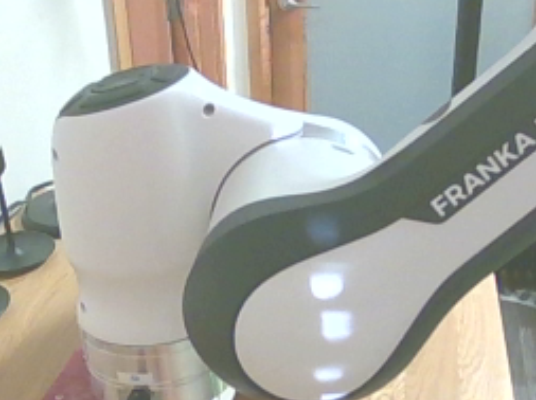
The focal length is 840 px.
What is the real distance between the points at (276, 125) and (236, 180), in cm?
3.7
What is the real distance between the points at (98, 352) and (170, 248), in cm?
7.8
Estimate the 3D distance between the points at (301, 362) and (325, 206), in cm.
6.2
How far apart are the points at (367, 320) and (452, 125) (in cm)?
8.0
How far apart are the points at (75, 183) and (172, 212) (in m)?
0.049
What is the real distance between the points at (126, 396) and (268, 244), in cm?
16.6
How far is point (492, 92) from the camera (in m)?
0.308
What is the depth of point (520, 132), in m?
0.306
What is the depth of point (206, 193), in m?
0.418
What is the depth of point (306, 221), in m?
0.323
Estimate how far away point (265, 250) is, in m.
0.325
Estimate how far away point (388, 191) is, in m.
0.316
